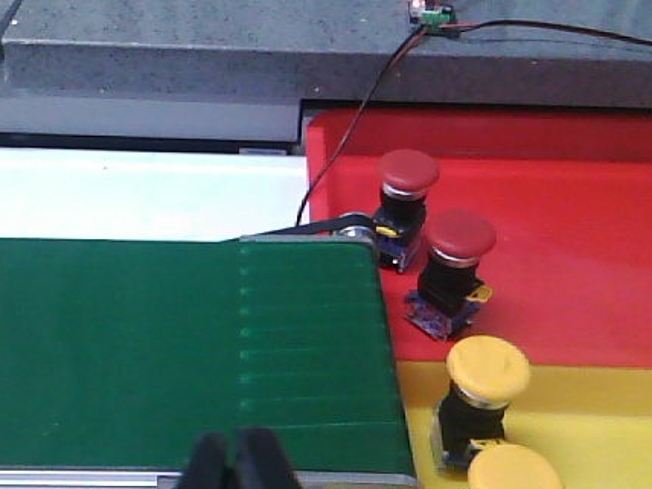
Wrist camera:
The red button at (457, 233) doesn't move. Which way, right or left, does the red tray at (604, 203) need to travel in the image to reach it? left
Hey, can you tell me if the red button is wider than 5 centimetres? no
